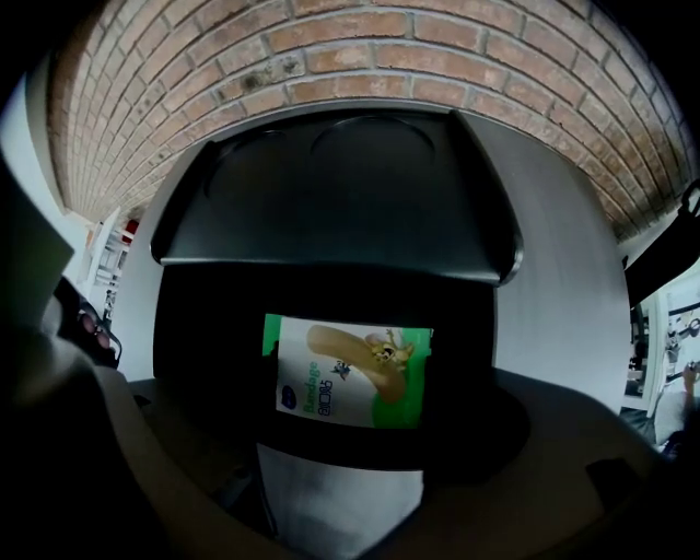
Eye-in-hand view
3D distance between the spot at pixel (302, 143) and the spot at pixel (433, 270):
120 millimeters
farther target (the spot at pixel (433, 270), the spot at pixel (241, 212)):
The spot at pixel (241, 212)
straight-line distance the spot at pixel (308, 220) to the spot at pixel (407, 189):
54 millimeters
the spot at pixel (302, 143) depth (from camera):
99 millimeters
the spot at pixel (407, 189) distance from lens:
79 millimeters
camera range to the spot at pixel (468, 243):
68 millimeters
